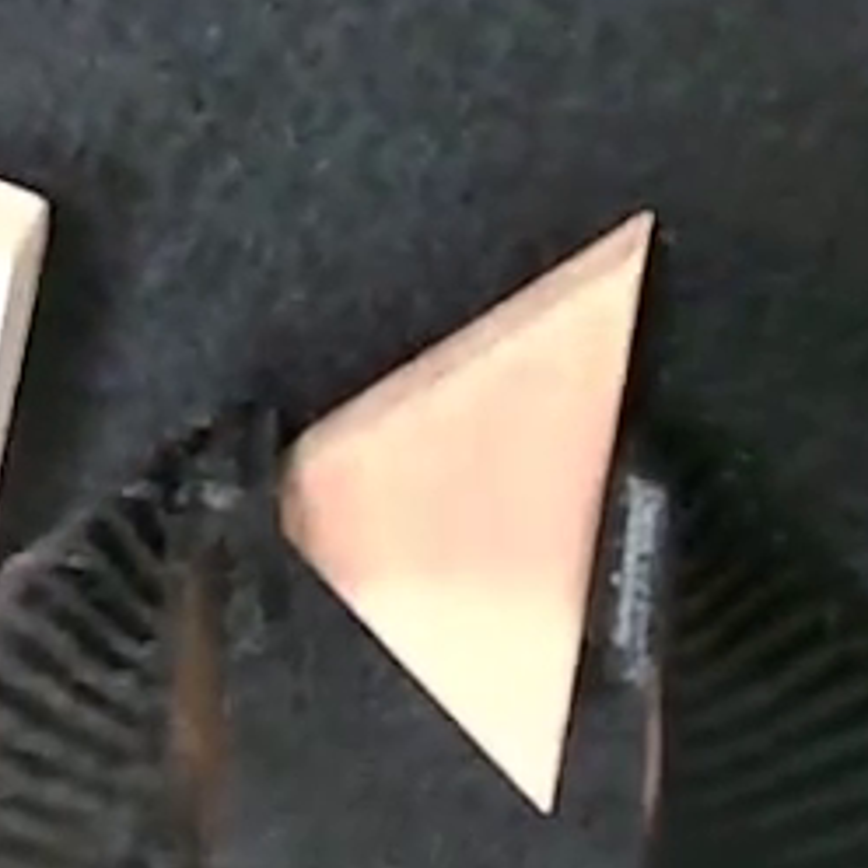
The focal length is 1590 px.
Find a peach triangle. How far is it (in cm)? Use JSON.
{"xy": [488, 523], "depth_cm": 12.0}
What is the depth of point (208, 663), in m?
0.105
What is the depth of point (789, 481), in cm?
12.6
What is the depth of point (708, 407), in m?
0.122
